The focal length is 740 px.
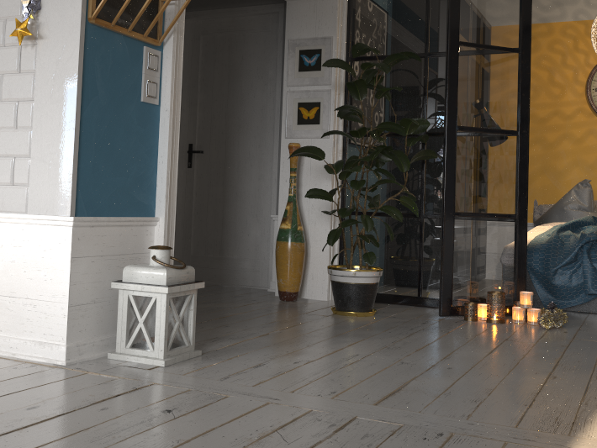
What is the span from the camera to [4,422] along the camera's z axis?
2254 mm

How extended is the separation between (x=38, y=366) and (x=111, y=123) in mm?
1045

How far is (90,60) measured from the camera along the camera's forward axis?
307cm

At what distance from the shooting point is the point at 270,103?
601cm

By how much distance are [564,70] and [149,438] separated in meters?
6.42

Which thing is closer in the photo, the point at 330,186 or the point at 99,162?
the point at 99,162

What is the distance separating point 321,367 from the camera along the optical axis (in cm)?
318

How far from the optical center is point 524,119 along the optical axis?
4927 millimetres

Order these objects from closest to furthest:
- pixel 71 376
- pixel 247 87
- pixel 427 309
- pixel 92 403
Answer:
pixel 92 403 < pixel 71 376 < pixel 427 309 < pixel 247 87

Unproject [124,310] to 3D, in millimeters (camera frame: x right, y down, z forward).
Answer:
(-736, 363, 3177)

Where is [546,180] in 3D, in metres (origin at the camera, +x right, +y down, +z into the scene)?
(2.48, -0.44, 7.45)

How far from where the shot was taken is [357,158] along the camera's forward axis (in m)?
4.93

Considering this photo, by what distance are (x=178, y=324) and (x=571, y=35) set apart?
5.73 m

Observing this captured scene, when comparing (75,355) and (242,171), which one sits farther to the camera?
(242,171)

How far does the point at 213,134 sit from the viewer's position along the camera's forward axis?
6261mm

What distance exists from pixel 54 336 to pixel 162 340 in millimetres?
439

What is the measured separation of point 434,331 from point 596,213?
114 inches

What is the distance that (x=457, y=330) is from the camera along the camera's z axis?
14.1 feet

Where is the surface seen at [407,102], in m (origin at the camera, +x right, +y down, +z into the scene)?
(0.78, -0.88, 5.31)

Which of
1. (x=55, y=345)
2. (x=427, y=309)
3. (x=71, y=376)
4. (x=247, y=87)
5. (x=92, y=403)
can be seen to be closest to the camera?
(x=92, y=403)

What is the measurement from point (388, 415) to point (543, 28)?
237 inches

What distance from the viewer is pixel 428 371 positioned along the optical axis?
10.5 ft

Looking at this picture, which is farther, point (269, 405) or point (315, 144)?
point (315, 144)
